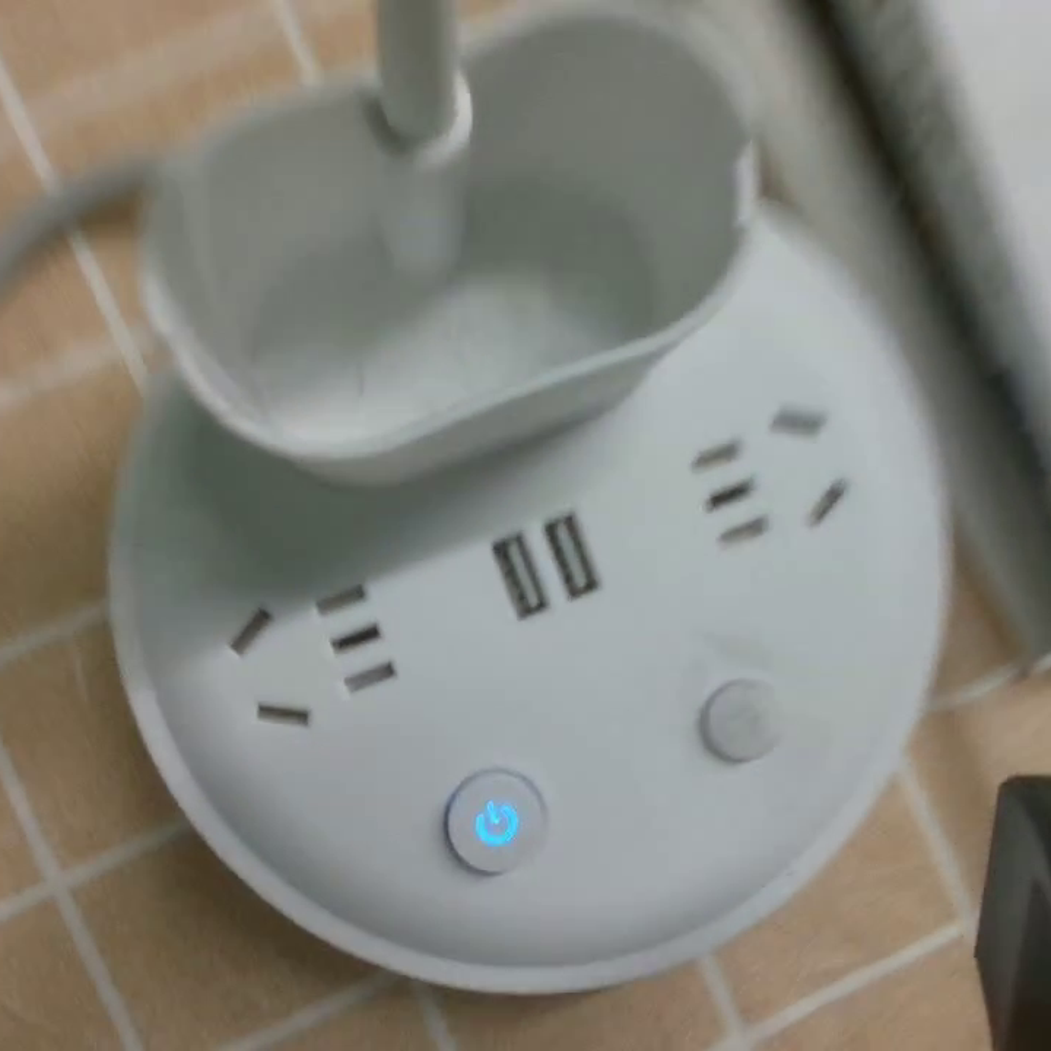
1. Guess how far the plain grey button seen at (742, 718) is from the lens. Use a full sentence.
The plain grey button seen at (742, 718) appears at a camera distance of 21.9 centimeters.
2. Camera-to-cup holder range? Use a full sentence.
The camera sees the cup holder at a depth of 20.4 centimeters.
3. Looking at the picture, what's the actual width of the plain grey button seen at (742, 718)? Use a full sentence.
For the plain grey button seen at (742, 718), the width is 1.3 centimeters.
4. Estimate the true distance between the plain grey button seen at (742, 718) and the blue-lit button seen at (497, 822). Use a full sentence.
Between the plain grey button seen at (742, 718) and the blue-lit button seen at (497, 822), the distance is 4.4 centimeters.
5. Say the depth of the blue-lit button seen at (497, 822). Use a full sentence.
The distance from the camera to the blue-lit button seen at (497, 822) is 21.0 centimeters.
